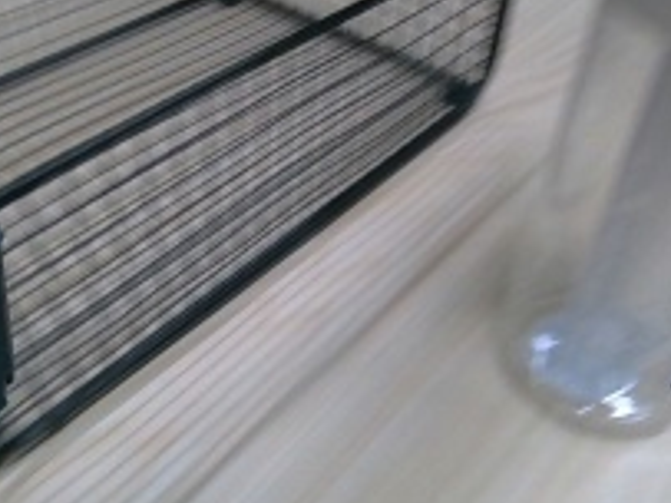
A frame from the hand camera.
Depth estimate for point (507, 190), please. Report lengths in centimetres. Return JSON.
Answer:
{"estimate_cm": 36.0}
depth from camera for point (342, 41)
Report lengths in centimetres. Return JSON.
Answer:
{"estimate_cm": 44.9}
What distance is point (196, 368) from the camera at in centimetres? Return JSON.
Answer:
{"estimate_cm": 27.2}
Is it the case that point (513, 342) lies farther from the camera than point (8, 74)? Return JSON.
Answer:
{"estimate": false}
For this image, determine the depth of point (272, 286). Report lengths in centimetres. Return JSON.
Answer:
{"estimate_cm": 30.5}
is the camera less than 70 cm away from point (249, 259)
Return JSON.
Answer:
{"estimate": true}
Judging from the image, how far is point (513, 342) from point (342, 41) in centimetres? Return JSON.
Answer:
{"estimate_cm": 24.0}
